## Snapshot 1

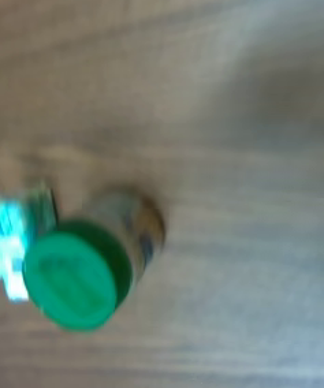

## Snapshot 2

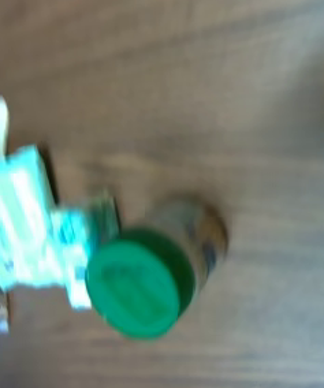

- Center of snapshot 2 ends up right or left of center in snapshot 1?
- Left
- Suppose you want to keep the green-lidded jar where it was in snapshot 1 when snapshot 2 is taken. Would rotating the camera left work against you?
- Yes
